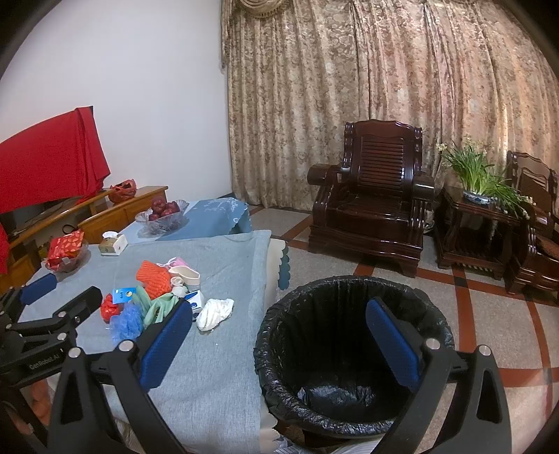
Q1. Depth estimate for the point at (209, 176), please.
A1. 8 feet.

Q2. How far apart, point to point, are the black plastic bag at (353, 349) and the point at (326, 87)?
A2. 7 feet.

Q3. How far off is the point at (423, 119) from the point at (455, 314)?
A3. 5 feet.

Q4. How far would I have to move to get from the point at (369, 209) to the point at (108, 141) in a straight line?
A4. 7 feet.

